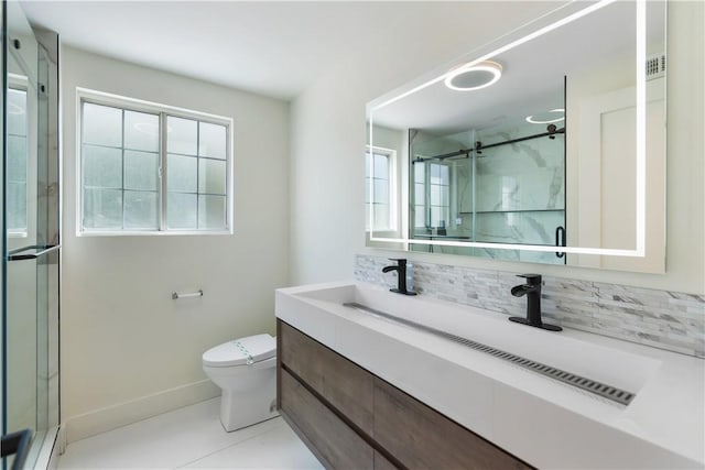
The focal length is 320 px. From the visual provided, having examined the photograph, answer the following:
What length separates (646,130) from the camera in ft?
2.97

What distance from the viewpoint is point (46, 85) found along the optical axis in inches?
66.8

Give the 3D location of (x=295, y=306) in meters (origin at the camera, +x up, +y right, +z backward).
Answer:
(-0.35, -0.28, -1.56)

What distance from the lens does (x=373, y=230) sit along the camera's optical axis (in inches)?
74.1

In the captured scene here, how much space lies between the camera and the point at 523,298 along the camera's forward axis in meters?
1.17

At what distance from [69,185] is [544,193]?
8.12 ft

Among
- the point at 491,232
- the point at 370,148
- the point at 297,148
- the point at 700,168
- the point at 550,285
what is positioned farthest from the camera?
the point at 297,148

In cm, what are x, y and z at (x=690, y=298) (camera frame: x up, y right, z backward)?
(-17, 87, -83)

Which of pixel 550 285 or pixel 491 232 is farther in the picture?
pixel 491 232

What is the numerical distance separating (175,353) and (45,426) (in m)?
0.70

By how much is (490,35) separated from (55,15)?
211 centimetres

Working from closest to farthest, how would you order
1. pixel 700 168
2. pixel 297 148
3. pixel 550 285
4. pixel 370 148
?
pixel 700 168
pixel 550 285
pixel 370 148
pixel 297 148

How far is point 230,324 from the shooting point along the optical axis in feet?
8.06

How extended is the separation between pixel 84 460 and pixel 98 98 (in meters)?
2.13

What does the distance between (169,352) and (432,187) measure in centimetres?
208

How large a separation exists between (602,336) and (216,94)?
264 centimetres

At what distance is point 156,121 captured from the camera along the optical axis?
2.27m

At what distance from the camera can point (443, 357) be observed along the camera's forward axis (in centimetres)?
85

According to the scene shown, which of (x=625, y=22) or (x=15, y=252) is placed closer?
(x=625, y=22)

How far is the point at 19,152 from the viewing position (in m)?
1.29

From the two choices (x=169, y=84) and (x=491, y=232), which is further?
(x=169, y=84)

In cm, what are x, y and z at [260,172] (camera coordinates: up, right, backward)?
(51, -75, -259)

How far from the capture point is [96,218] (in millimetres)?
2074
